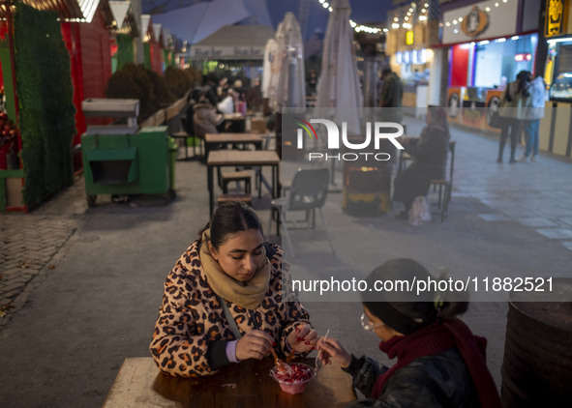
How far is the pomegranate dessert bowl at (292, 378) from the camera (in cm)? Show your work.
Edge pixels: (269, 374), (313, 374)
Actual size across the line of sight ≈ 17.9 cm
Size in pixels = 313 - 269 = 44 px
Focal length ≈ 580 px
Distance from the camera = focal length · actual size / size in pixels = 580 · 17.9 / 44 = 236.0 cm
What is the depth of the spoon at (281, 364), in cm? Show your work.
Edge pixels: (270, 350), (293, 374)
Actual size across the line of sight ≈ 14.1 cm
Size in pixels = √((293 - 270)² + (374 - 350)²) = 33 px
Distance from the camera = focal length · actual size / size in pixels = 580 · 14.1 / 33 = 247.8 cm
